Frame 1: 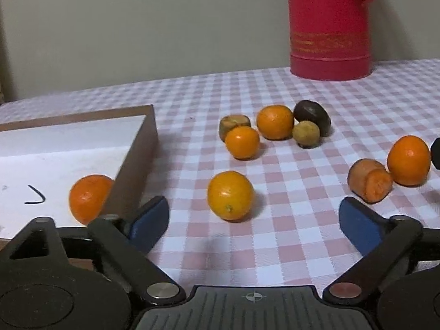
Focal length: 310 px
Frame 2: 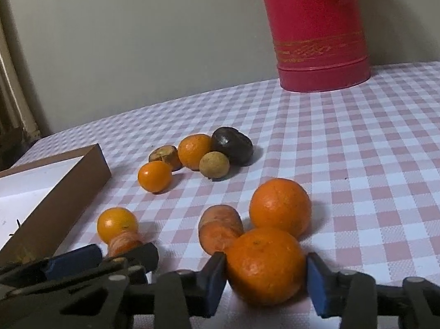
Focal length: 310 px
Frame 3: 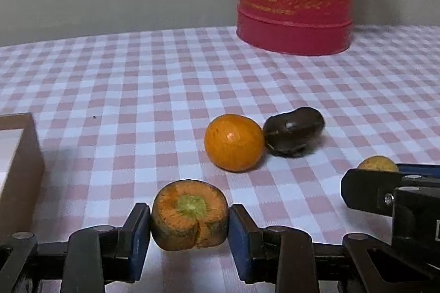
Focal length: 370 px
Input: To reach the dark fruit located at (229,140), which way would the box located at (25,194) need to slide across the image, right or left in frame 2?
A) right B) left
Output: A
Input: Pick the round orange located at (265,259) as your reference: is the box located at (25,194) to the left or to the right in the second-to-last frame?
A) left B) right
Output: A
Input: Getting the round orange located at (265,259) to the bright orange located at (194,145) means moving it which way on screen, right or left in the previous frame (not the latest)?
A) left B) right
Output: A
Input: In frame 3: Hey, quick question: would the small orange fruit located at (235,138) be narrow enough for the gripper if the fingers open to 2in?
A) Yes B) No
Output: A
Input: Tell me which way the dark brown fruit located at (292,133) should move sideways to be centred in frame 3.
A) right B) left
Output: B
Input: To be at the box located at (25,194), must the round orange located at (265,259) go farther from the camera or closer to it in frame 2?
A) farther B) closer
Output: A
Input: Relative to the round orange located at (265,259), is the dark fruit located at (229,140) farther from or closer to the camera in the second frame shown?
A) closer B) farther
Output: B
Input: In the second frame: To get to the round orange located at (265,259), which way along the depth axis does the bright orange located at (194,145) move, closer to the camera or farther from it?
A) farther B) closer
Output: B
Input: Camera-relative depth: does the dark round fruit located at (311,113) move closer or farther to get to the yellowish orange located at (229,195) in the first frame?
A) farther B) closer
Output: B
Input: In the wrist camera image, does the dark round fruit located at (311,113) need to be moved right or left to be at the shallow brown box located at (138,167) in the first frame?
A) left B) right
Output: A
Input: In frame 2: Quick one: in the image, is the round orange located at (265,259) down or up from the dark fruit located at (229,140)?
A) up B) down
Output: B
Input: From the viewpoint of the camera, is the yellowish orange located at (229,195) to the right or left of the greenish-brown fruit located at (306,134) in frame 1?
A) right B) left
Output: B
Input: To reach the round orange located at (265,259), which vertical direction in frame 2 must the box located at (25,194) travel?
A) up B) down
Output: B
